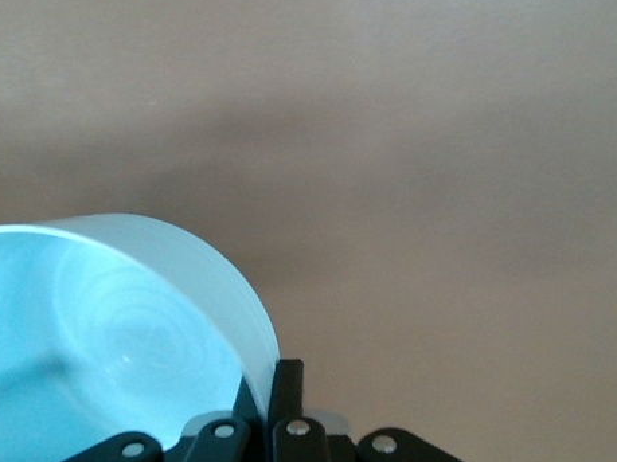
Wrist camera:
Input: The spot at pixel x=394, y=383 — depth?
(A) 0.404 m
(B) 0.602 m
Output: A
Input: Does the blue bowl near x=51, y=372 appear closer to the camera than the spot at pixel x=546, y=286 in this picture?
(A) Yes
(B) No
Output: A
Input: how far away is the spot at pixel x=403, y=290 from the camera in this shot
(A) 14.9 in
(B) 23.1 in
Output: A
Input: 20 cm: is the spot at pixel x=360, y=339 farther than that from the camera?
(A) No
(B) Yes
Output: B
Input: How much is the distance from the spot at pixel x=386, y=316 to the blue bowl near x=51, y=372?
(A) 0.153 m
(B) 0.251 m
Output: B
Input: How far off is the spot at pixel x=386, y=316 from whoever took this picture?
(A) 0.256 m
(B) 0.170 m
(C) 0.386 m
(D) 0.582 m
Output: C
